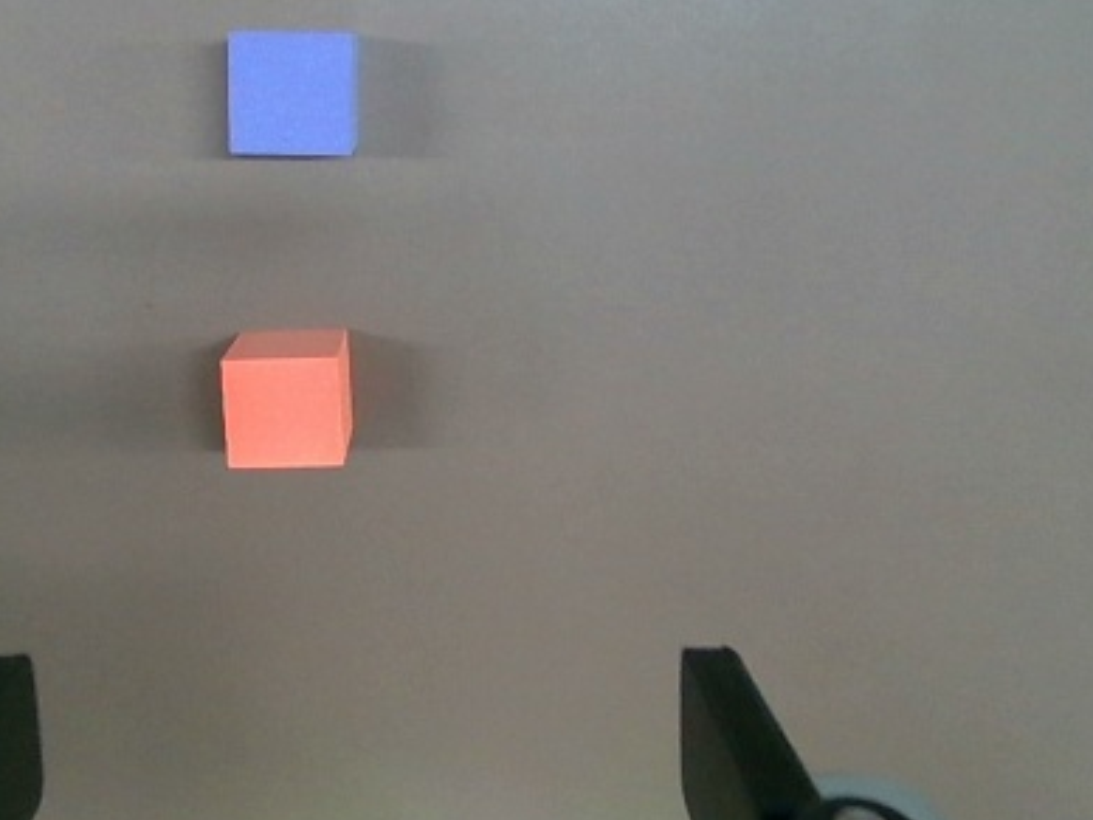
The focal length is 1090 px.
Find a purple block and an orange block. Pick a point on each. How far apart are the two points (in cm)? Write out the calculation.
Purple block: pixel (291, 91), depth ~ 53.4 cm
Orange block: pixel (285, 401), depth ~ 56.9 cm
Offset across the image ~ 15.6 cm
Depth offset = 56.9 - 53.4 = 3.5 cm
Total distance = sqrt(offset across the image**2 + depth offset**2) = sqrt(15.6**2 + 3.5**2) = 16.0 cm
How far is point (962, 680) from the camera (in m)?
0.66
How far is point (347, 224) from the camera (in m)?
0.61
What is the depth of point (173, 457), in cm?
63.9
